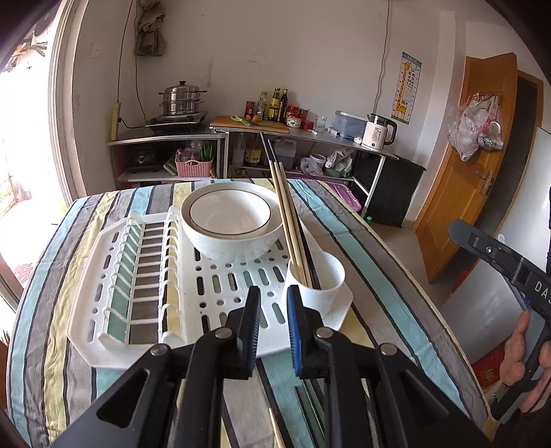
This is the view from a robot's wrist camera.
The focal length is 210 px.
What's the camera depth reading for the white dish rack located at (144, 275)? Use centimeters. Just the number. 26
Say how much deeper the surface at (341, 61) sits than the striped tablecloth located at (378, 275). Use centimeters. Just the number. 77
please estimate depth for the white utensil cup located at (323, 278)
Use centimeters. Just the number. 26
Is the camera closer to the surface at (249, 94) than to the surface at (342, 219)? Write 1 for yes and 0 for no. 0
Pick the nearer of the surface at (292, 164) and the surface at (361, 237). surface at (361, 237)
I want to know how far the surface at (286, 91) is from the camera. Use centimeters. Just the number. 123
